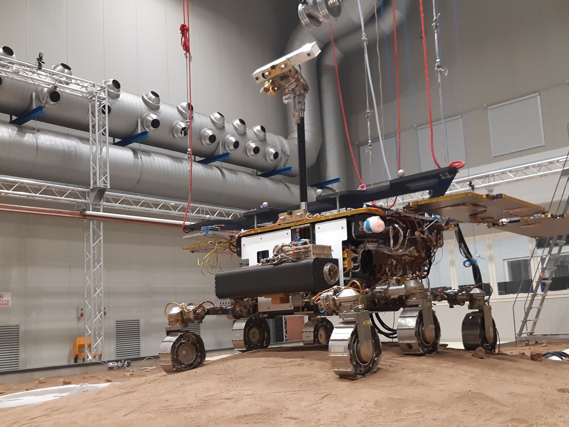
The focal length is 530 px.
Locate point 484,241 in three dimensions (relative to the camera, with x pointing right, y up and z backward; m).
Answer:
(4.48, -0.64, -11.70)

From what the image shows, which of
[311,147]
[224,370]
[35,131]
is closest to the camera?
[224,370]

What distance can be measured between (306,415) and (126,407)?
1306 millimetres

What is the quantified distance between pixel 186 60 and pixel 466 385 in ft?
36.6

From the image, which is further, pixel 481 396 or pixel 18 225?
pixel 18 225

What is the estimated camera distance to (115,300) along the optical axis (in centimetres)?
1068

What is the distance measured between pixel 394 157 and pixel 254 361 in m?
10.7

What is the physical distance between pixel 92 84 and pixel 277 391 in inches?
297

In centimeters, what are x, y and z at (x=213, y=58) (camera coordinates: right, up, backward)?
(-178, 393, -1366)

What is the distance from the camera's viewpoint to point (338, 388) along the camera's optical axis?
346cm

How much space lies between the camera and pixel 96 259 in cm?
948

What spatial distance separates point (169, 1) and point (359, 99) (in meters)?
5.70

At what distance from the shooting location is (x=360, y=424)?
112 inches

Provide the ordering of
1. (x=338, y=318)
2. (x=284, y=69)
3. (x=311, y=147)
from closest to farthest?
(x=284, y=69)
(x=338, y=318)
(x=311, y=147)

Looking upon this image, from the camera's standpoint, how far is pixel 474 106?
12.9 meters

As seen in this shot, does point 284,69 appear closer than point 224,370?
No

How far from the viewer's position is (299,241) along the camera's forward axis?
14.5ft

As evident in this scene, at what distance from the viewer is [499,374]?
3888 mm

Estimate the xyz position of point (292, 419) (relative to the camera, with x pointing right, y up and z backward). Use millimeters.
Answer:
(45, -1151, -2991)

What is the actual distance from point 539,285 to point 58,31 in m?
10.0

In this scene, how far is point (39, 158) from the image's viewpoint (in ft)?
29.5

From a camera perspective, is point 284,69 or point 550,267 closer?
point 284,69

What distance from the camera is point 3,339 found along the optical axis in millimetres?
9081
